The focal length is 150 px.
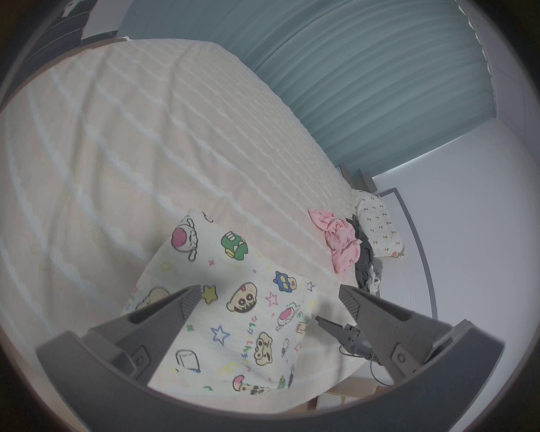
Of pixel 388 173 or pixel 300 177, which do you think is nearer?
pixel 300 177

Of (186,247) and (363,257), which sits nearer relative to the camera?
(186,247)

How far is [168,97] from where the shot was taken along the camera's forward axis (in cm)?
23.4

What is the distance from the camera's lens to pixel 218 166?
0.930 ft

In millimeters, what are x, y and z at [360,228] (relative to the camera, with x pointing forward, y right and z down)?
(889, 610, 83)

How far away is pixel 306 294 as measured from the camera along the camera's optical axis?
283mm

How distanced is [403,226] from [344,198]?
699 mm

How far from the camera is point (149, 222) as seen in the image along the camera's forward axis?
16.3cm

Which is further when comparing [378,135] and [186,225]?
[378,135]

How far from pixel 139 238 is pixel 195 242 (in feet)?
0.257

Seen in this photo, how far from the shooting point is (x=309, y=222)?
18.70 inches

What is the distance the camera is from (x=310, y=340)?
27.8 cm

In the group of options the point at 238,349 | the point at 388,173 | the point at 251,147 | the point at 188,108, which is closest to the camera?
the point at 238,349

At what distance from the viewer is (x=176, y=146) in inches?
8.82

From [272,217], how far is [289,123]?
0.683 meters

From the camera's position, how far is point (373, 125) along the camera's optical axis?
107.0cm

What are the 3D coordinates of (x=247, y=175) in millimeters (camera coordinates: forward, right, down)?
(339, -53, -97)

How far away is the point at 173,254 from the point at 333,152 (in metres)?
1.660

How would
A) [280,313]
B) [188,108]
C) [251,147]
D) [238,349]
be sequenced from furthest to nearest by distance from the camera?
[251,147] → [188,108] → [280,313] → [238,349]

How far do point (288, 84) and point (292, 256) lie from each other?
4.377ft

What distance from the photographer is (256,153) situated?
1.312ft

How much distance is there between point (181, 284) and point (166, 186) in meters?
0.148

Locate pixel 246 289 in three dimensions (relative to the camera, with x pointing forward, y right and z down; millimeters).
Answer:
(193, -33, 104)
